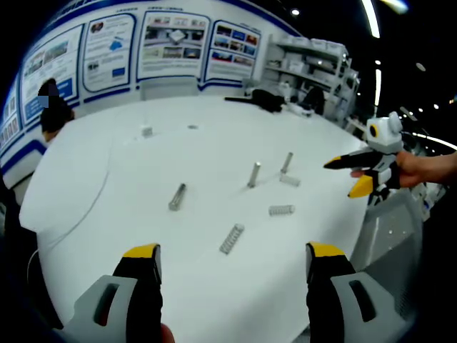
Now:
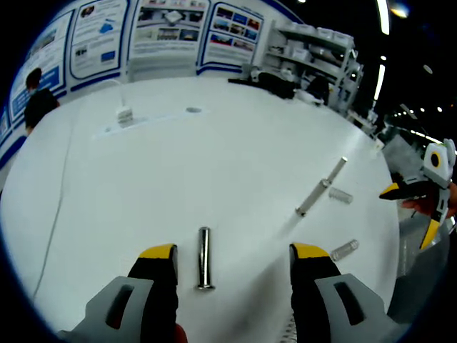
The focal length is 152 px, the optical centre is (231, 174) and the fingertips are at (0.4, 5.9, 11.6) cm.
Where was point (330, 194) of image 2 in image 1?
[281, 180]
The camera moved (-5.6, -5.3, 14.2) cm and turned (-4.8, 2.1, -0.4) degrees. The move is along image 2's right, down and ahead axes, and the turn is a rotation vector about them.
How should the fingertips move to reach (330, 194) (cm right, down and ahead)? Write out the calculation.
Match in image 1: (281, 180)
Lens distortion: too large to triangulate
Depth ≈ 21.6 cm
Right of the camera ≈ 17.0 cm
Down from the camera ≈ 3.4 cm
From the fingertips = (right, down, depth) - fingertips = (17.0, 3.4, 21.6) - (0.4, 5.9, 11.6) = (16.6, -2.5, 10.0) cm
Is that point where the fingertips would close? no
